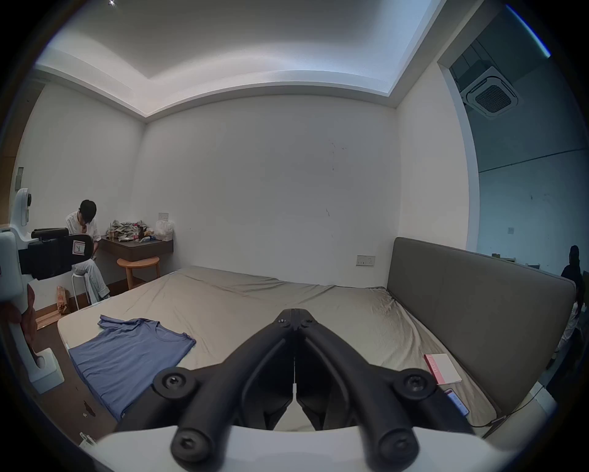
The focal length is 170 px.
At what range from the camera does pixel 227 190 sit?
5.069 feet

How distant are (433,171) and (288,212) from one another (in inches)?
47.45

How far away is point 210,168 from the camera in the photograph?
1.545m

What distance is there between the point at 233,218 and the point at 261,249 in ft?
1.282

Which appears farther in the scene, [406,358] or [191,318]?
[191,318]

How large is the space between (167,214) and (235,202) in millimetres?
887

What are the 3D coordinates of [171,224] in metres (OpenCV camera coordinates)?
(-1.356, -0.131, 1.616)

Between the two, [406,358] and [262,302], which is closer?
[406,358]

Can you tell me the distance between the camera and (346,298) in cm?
125.5

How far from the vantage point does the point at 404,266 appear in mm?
1183

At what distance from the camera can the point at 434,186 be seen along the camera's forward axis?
90.7cm

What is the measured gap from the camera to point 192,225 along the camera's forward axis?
1606 millimetres

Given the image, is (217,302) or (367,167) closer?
(217,302)

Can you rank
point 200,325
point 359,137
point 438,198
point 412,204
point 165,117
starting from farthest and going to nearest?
point 165,117 > point 359,137 > point 412,204 > point 438,198 > point 200,325

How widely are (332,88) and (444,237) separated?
1.603m

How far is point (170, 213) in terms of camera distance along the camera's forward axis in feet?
5.330

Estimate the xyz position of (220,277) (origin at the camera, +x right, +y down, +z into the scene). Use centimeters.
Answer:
(-65.0, 35.7, 142.3)

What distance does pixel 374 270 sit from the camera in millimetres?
1485

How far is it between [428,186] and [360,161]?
0.658m

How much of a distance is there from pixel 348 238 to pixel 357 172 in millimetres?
601

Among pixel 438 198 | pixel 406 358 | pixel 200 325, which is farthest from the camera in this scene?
pixel 438 198

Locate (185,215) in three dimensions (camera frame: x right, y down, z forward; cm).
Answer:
(-114.9, -21.9, 160.7)

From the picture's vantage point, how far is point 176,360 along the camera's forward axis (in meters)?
0.459
